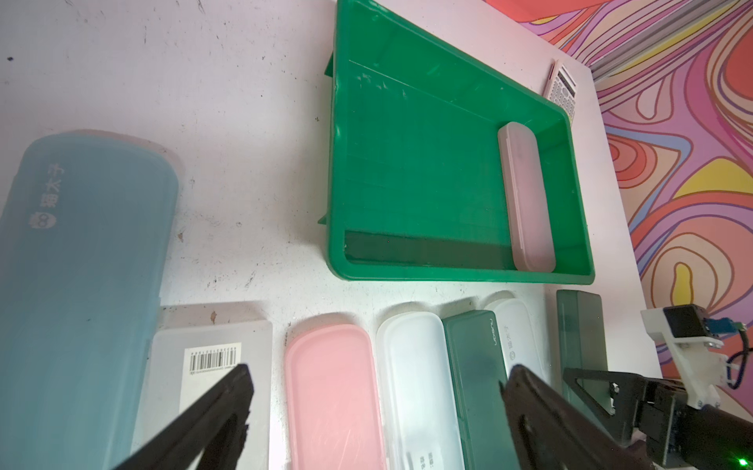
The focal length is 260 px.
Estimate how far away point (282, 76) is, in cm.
26.1
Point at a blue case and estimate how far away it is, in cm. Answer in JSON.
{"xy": [90, 208], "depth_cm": 16.4}
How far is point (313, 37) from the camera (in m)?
0.287
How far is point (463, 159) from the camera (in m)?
0.357
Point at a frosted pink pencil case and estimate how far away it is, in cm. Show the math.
Location: (330, 377)
Edges: (287, 404), (378, 395)
Size in pixels = sqrt((378 - 287)^2 + (404 - 395)^2) = 91 px
True size ≈ 7.8 cm
Depth = focal length * true size / size in pixels = 260 * 7.8 / 91 = 22.3 cm
